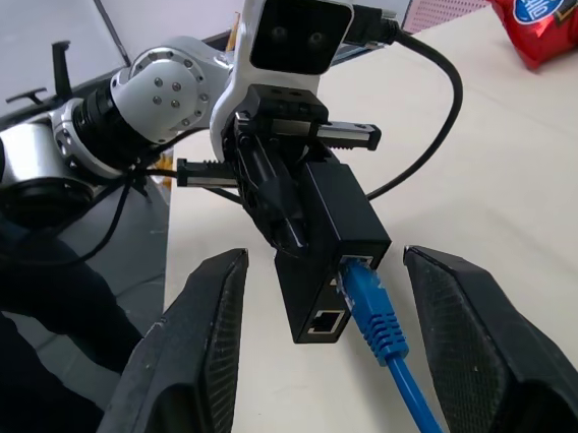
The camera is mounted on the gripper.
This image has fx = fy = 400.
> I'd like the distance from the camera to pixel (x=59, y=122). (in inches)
11.4 in
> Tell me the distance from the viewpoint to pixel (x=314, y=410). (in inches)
8.8 in
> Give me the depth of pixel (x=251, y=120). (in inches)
7.4 in
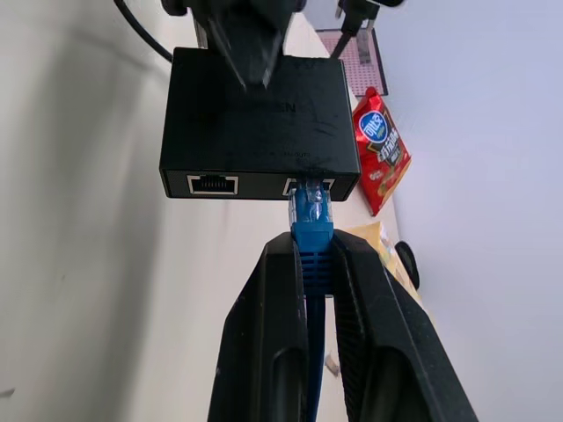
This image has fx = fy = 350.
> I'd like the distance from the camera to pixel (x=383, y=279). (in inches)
2.8 in
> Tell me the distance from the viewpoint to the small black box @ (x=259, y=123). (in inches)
4.5 in
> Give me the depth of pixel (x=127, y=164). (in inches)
8.6 in
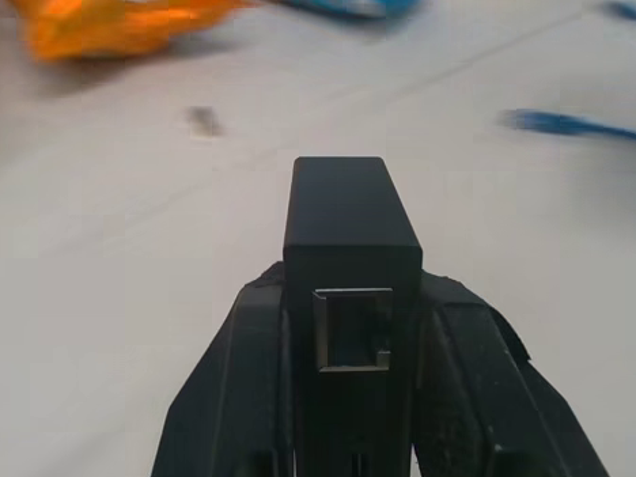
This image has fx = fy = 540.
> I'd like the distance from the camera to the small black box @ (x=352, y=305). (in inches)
3.0 in
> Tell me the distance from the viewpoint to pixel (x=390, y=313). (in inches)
3.0 in
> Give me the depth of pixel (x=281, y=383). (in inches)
2.5 in
